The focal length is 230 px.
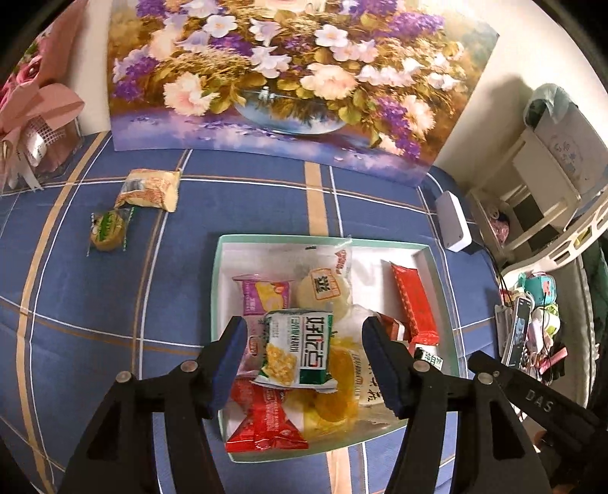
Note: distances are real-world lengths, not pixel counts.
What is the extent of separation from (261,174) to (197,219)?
120 millimetres

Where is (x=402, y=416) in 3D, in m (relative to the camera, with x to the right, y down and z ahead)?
(0.034, 0.053, 0.061)

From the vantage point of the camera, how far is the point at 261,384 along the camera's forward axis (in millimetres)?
164

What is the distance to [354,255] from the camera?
0.301m

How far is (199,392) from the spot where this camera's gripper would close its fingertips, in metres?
0.076

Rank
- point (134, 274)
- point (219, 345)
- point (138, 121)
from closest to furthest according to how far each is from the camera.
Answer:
point (219, 345) < point (134, 274) < point (138, 121)

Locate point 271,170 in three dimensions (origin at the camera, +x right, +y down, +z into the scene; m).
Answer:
(-0.049, -0.138, 0.337)

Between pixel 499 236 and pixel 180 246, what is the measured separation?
2.566 feet

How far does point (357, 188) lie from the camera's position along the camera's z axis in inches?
14.52

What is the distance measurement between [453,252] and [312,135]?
326mm

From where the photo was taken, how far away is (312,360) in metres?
0.164

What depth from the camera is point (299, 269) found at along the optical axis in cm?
26.7

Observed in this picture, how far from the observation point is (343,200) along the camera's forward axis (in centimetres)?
34.7

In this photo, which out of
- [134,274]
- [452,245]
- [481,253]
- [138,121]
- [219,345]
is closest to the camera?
[219,345]

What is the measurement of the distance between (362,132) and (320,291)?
0.270 meters

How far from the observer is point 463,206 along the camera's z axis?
1.519 ft

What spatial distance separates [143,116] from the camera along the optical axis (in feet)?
0.817

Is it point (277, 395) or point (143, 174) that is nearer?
point (277, 395)

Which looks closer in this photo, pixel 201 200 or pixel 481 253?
pixel 201 200

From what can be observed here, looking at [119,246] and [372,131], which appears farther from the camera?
[372,131]

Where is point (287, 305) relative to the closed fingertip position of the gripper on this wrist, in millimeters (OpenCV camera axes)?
(-15, 8, 87)

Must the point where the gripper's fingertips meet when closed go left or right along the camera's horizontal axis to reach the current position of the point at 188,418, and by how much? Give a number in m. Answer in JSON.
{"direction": "left", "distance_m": 0.032}

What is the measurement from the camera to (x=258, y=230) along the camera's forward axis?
285mm

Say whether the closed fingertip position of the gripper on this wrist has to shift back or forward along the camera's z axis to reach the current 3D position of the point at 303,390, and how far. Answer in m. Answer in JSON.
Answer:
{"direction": "forward", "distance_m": 0.055}

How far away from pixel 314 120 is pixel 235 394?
1.193 ft

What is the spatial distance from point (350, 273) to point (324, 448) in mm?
188

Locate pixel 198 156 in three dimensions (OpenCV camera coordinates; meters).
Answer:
(-0.165, -0.164, 0.315)
